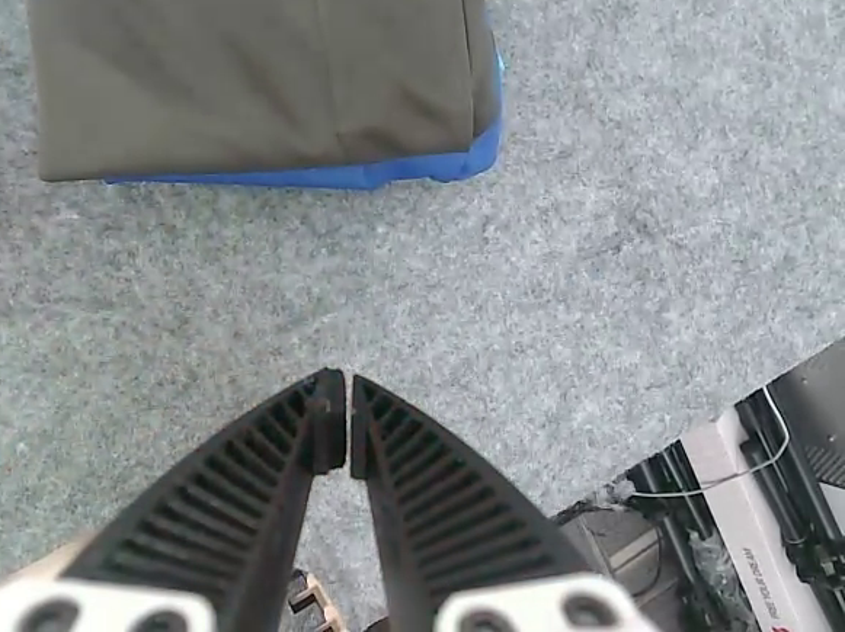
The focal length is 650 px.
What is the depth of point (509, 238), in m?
0.295
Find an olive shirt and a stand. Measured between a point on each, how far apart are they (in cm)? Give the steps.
Olive shirt: at (250, 44), depth ~ 21.2 cm
Stand: at (758, 474), depth ~ 96.5 cm
Offset across the image ~ 68.2 cm
Depth offset = 96.5 - 21.2 = 75.3 cm
Straight-line distance = sqrt(offset across the image**2 + depth offset**2) = sqrt(68.2**2 + 75.3**2) = 101.6 cm
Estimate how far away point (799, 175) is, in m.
0.333
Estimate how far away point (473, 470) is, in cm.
10.2
